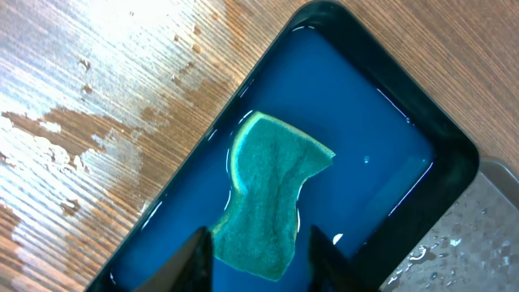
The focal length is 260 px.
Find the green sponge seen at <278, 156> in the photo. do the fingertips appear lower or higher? Lower.
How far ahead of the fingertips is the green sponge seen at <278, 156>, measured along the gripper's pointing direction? 9.2cm.
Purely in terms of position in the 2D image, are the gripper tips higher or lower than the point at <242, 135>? Lower.
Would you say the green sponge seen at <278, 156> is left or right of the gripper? Right.
